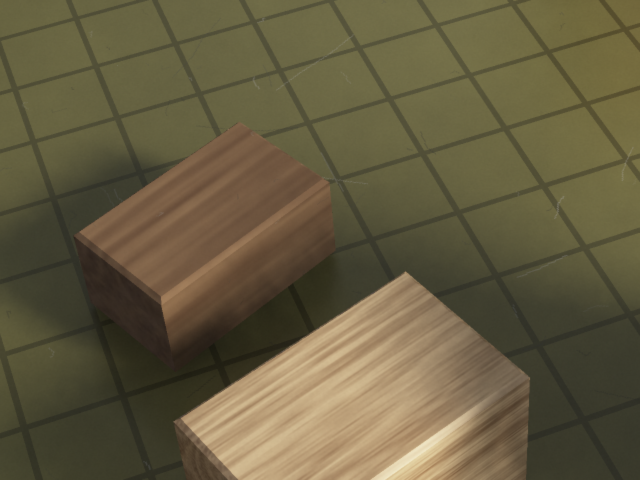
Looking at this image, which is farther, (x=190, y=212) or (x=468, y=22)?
(x=468, y=22)

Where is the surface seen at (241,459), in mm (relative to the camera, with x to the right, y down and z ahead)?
(-17, 47, 345)

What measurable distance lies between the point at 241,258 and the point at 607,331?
0.098m

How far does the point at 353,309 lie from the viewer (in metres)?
0.372

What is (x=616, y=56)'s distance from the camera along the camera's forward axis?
19.68 inches

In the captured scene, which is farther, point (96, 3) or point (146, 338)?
point (96, 3)

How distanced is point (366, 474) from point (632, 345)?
11.0cm

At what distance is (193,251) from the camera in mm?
415

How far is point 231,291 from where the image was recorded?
424 millimetres

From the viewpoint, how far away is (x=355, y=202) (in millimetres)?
464

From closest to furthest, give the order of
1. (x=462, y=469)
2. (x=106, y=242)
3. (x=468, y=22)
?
(x=462, y=469) < (x=106, y=242) < (x=468, y=22)

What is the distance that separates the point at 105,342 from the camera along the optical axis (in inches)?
17.11

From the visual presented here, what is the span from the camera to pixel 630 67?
0.496 meters

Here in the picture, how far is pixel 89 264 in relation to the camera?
1.401ft

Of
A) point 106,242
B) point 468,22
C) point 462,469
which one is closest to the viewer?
point 462,469

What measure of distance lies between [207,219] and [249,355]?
0.124 feet

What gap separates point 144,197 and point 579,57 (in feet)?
0.499

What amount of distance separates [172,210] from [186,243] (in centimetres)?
1.3

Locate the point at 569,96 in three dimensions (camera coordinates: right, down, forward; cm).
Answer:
(7.5, -4.3, 48.9)

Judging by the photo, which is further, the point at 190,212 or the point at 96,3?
the point at 96,3

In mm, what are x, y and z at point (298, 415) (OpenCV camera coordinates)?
(-5, 38, 352)

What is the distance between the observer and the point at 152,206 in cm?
42.8

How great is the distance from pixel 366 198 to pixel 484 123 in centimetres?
4.6
